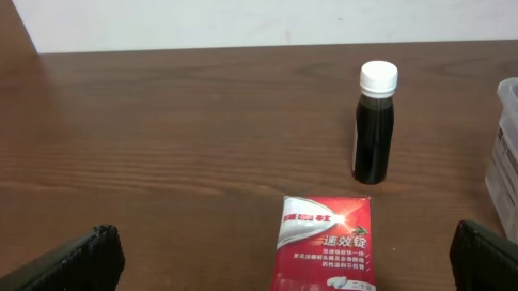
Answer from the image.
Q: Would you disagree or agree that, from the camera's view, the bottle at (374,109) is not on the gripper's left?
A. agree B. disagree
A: A
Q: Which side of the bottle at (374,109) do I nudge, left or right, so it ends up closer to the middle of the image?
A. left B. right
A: B
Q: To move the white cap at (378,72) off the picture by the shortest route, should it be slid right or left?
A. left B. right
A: B
